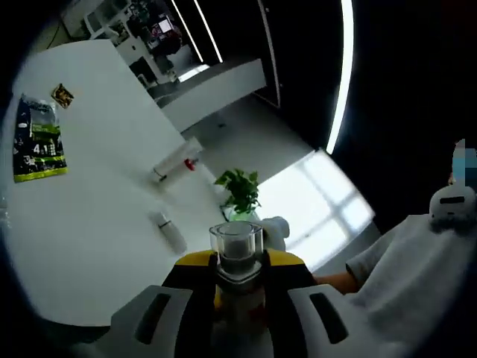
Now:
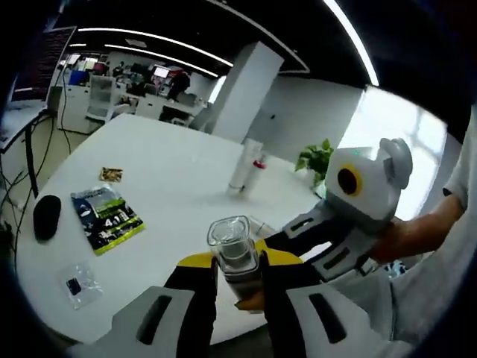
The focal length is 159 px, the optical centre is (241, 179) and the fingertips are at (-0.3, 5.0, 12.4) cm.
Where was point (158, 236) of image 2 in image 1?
[74, 187]
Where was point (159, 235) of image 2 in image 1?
[75, 187]
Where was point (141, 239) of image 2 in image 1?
[57, 182]
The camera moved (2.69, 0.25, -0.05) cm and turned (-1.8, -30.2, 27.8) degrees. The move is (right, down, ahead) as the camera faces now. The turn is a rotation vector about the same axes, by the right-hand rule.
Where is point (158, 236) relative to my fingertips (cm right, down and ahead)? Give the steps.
Match in image 1: (74, 187)
Lens distortion: too large to triangulate
Depth ≈ 24.2 cm
Right of the camera ≈ -14.8 cm
Down from the camera ≈ 10.1 cm
From the fingertips = (right, down, depth) - fingertips = (-14.8, 10.1, 24.2) - (-0.3, 5.0, 12.4) = (-14.5, 5.1, 11.8) cm
Is that point where the fingertips would close? no
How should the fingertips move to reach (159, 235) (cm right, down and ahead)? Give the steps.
Match in image 1: (75, 187)
Lens distortion: too large to triangulate
Depth ≈ 24.5 cm
Right of the camera ≈ -14.8 cm
Down from the camera ≈ 10.1 cm
From the fingertips = (right, down, depth) - fingertips = (-14.8, 10.1, 24.5) - (-0.3, 5.0, 12.4) = (-14.5, 5.1, 12.1) cm
Is that point where the fingertips would close? no
